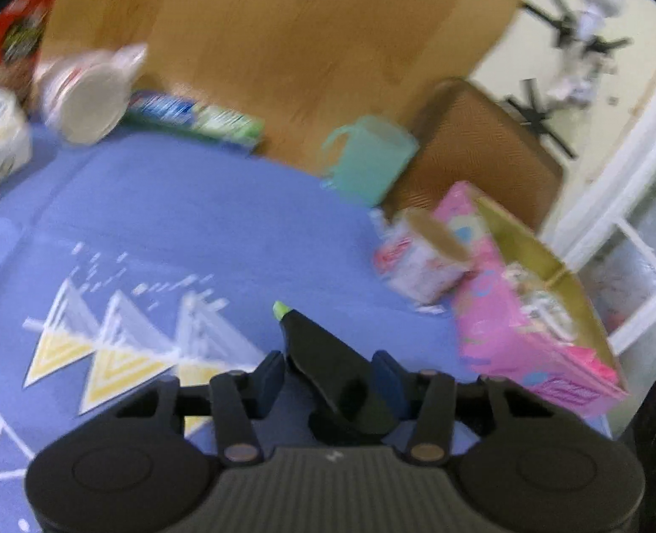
**Question:** Of the woven chair at column 478, row 141 and point column 225, row 366, which sits deeper in the scene?
**Answer:** woven chair at column 478, row 141

**Question:** Of point column 152, row 81 and point column 265, row 230, which sits deeper in the scene?
**Answer:** point column 152, row 81

**Question:** Of point column 360, row 243 and point column 346, row 171, which sits deeper in the scene?
**Answer:** point column 346, row 171

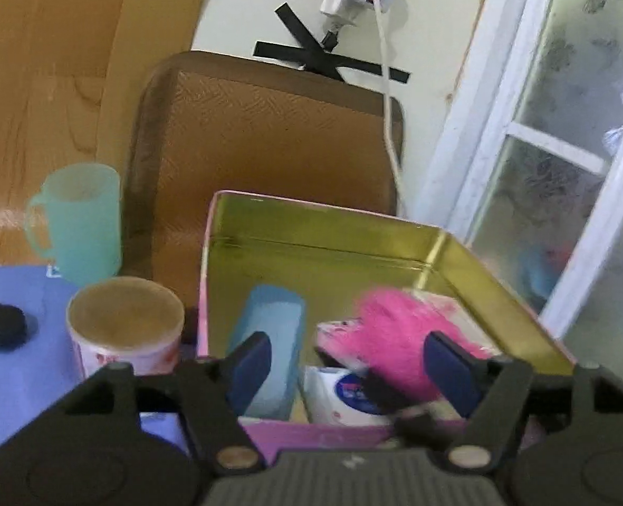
**Question:** Of the mint green mug at column 77, row 223 and the box at column 322, row 234, which sits deeper in the scene?
**Answer:** box

**Question:** Of point column 224, row 244 and the round pink-and-white tub at column 124, row 328, which sits deeper in the scene?
**Answer:** point column 224, row 244

**Question:** Of point column 258, row 9 and point column 430, row 206, which sits deeper in the scene?
**Answer:** point column 430, row 206

